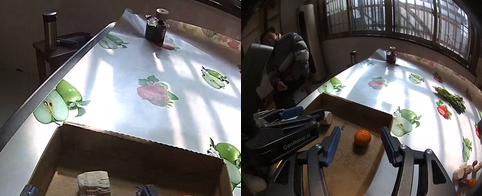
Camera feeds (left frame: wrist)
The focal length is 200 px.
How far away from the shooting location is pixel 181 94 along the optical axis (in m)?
0.367

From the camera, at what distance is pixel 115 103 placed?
31.7 centimetres

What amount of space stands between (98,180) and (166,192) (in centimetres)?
8.5

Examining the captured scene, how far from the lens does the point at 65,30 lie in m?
1.321

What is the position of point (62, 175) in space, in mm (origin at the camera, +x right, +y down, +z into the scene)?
(-63, 84, 204)

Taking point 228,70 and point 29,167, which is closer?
point 29,167

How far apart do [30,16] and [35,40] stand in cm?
19.7

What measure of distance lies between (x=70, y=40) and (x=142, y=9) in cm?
46.6

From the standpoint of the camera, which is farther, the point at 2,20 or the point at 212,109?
the point at 2,20

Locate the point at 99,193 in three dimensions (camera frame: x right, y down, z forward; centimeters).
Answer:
(-1.7, 8.5, 16.6)

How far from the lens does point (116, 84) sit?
1.178ft

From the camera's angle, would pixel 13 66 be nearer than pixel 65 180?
No

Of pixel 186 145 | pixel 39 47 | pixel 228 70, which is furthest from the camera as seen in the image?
pixel 39 47

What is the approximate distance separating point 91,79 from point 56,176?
7.50 inches

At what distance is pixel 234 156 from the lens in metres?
0.268

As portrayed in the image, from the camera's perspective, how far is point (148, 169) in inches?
8.81

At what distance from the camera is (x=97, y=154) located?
0.739 ft

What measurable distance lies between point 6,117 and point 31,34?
0.661 m

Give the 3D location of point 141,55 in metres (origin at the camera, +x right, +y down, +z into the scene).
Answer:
(0.051, -0.101, 0.470)

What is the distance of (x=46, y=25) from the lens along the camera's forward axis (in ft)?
3.118

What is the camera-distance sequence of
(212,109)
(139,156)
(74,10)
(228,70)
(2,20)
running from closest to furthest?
1. (139,156)
2. (212,109)
3. (228,70)
4. (74,10)
5. (2,20)

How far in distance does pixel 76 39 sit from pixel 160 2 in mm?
545

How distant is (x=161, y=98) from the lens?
0.348 metres
